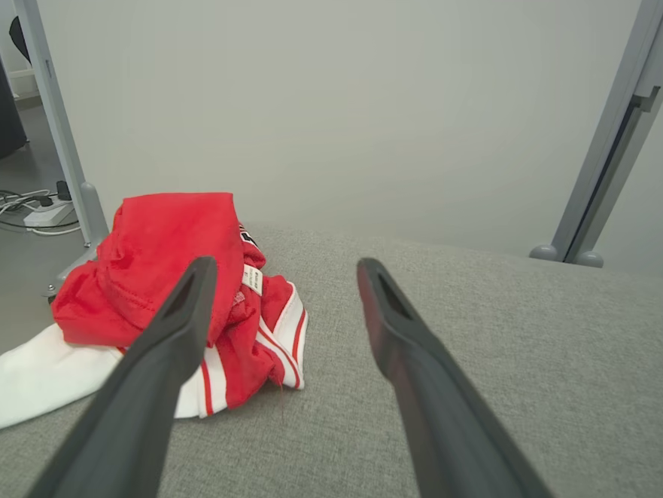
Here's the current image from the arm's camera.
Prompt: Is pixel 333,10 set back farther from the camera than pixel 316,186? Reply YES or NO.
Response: NO

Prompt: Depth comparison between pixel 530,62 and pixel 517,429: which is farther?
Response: pixel 530,62

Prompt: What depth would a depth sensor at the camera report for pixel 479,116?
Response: approx. 57.6 centimeters

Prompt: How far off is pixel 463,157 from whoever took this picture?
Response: approx. 61.1 centimeters

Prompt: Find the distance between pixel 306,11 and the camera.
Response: approx. 55.3 centimeters

